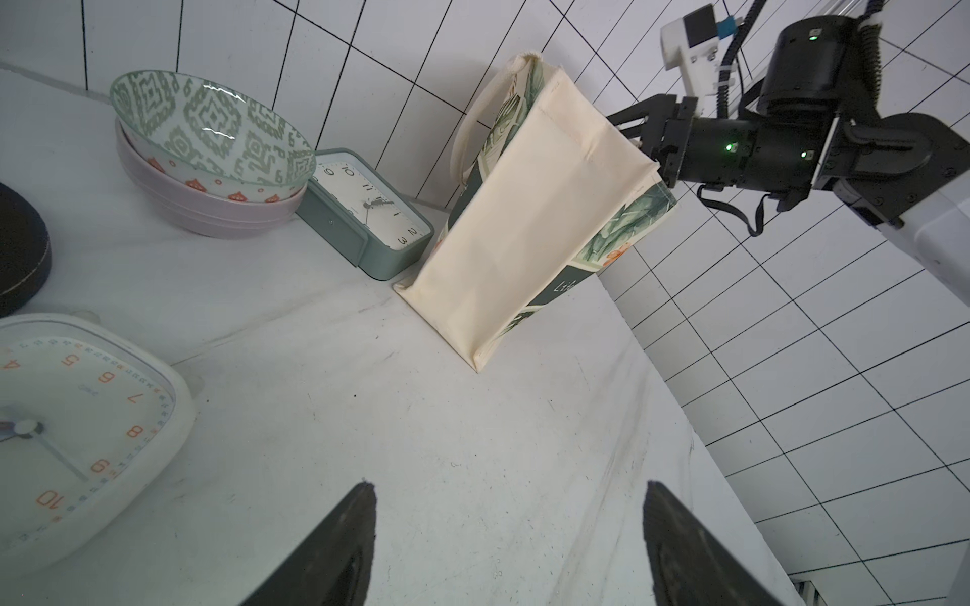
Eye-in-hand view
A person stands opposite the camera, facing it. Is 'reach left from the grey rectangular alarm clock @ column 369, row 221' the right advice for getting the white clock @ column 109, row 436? no
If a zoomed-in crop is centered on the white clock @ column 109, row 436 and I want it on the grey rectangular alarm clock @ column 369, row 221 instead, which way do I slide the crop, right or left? right
